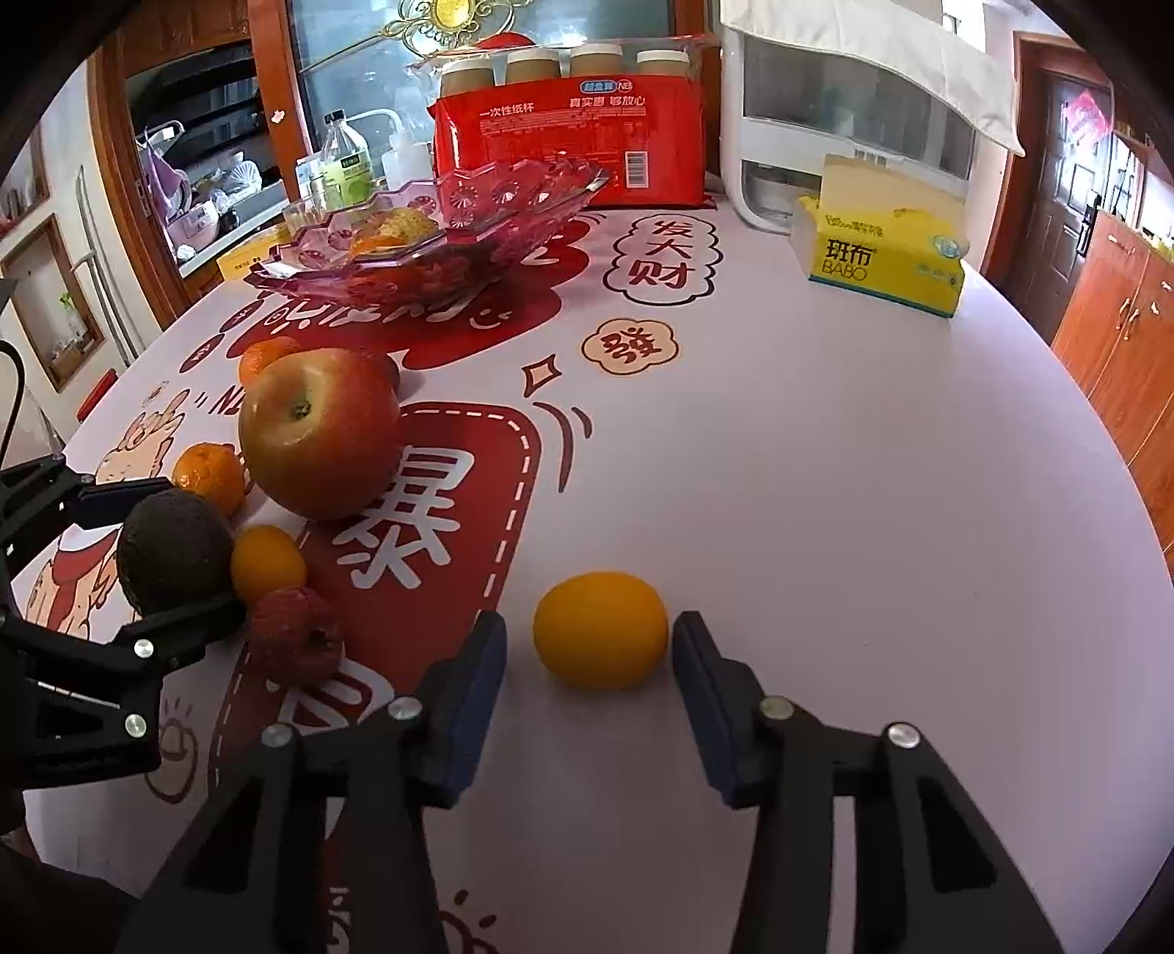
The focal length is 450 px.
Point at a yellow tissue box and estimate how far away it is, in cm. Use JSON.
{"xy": [881, 257], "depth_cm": 23.7}
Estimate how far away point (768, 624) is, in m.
0.128
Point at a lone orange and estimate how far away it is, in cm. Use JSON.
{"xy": [600, 630], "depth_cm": 10.3}
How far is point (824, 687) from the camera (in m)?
0.113
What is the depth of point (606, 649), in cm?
10.2
